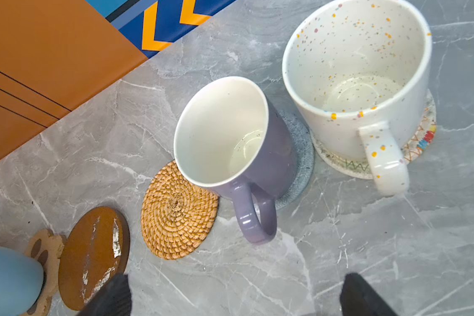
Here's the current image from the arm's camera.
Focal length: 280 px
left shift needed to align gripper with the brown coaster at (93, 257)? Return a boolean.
True

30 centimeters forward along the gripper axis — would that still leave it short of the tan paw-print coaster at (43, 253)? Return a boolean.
False

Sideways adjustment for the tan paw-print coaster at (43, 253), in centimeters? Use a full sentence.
To line the gripper up with the tan paw-print coaster at (43, 253), it needs to move 26.9 centimeters left.

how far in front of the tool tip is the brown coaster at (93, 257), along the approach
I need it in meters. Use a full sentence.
The remaining forward travel before the fingers are even with the brown coaster at (93, 257) is 0.176 meters.

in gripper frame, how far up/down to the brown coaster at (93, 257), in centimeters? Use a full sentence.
The up/down offset of the brown coaster at (93, 257) from the tool axis, in the gripper's frame, is 19.5 centimeters down.

